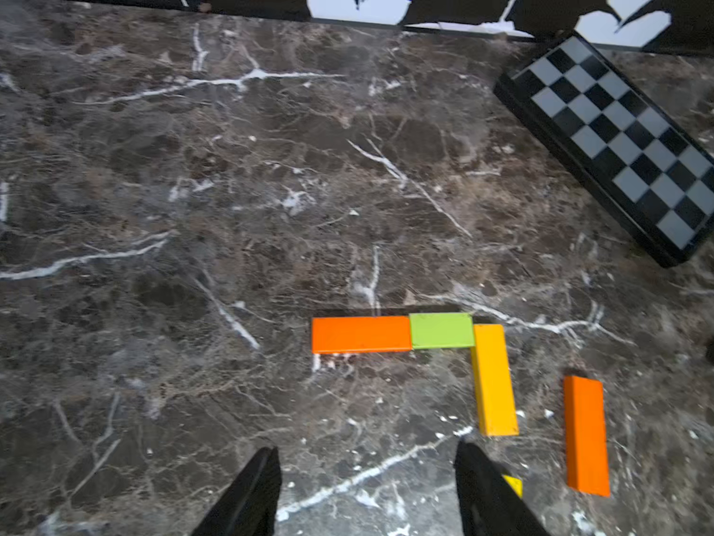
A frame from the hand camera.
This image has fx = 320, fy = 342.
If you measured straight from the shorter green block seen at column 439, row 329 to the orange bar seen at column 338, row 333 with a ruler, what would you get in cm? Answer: About 9.3 centimeters
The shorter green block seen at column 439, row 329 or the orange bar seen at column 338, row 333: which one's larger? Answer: The orange bar
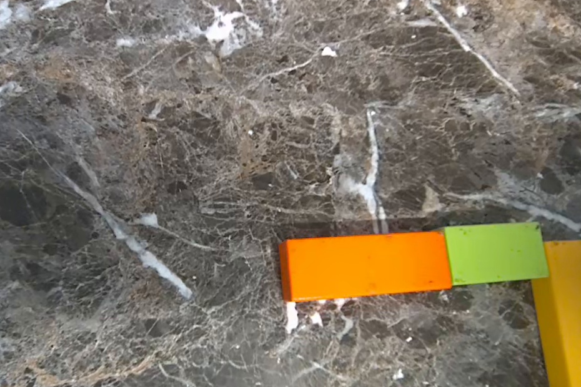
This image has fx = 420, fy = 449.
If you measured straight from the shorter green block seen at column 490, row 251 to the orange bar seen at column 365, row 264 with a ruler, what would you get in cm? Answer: About 7.4 centimeters
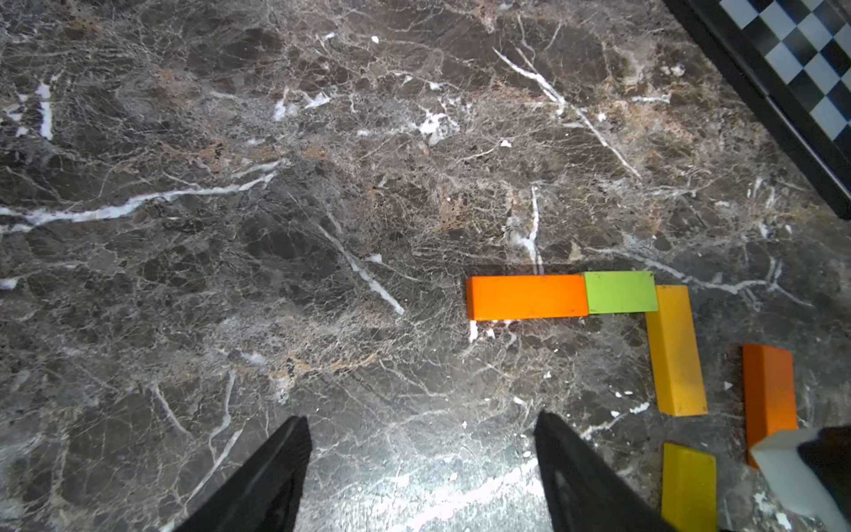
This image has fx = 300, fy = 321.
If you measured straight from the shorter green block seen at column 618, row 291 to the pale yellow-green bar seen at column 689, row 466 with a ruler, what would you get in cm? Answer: About 12.4 centimeters
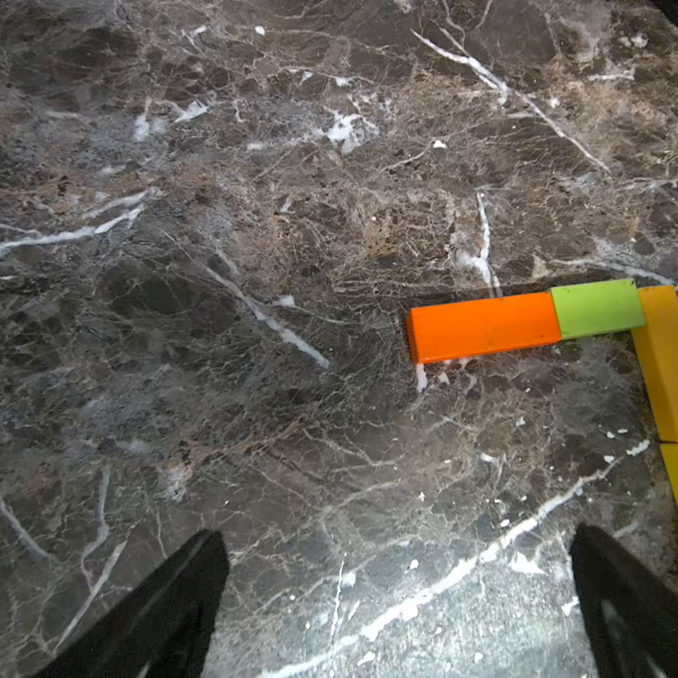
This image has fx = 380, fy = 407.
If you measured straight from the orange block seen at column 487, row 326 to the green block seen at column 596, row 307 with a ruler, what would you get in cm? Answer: About 7.3 centimeters
